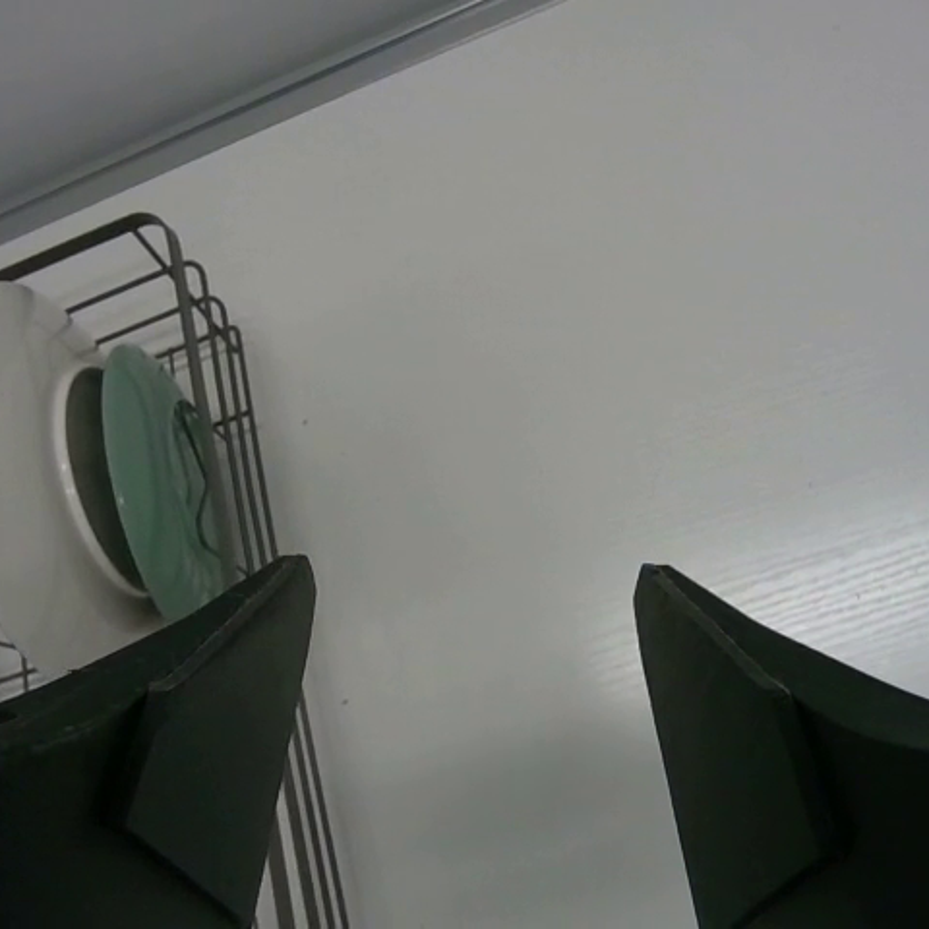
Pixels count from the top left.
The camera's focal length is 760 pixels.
What distance is the white plate at pixel column 14, row 459 from the robot's fingertips? I need it in inches. Answer: Estimated at 9.2 in.
how far till the fingertips are even with the green-rimmed plate at pixel column 155, row 465
I need it in inches. Answer: Estimated 5.9 in.
How far across, left or right, is the green-rimmed plate at pixel column 155, row 465 from the jaws? I need it in inches. Answer: I'd say 5.7 in to the left.
